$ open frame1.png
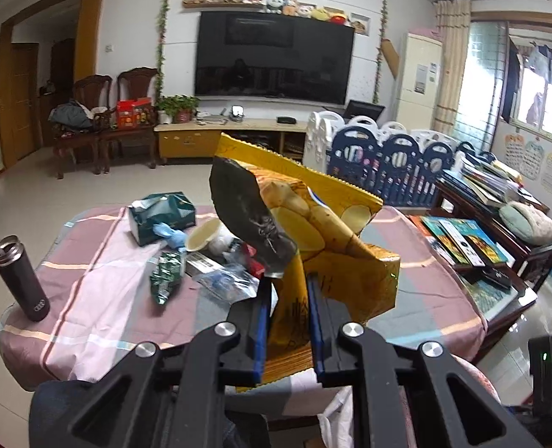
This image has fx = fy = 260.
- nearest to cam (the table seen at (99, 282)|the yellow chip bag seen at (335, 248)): The yellow chip bag
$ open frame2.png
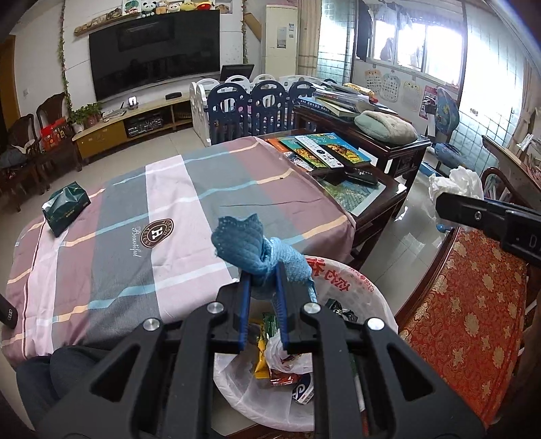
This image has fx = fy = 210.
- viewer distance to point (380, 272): 83.7 centimeters
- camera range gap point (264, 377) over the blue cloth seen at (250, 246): 15.9 centimeters
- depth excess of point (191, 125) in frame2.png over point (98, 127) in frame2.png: 69.5 centimeters
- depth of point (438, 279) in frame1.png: 50.7 centimeters
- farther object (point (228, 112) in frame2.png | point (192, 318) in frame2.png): Point (228, 112) in frame2.png
